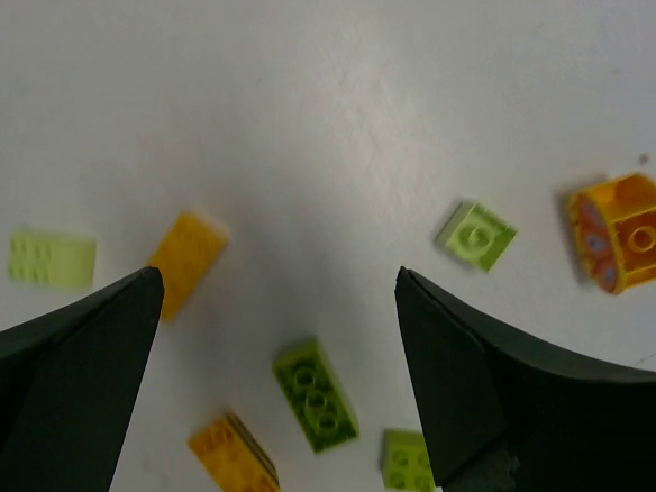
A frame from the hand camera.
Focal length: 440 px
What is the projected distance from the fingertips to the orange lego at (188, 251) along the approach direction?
7.7 centimetres

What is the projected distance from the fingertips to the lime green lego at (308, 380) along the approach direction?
1.8 centimetres

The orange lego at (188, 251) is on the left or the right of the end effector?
left

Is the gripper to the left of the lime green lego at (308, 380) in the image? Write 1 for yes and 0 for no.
1

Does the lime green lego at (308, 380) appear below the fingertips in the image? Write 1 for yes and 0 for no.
1

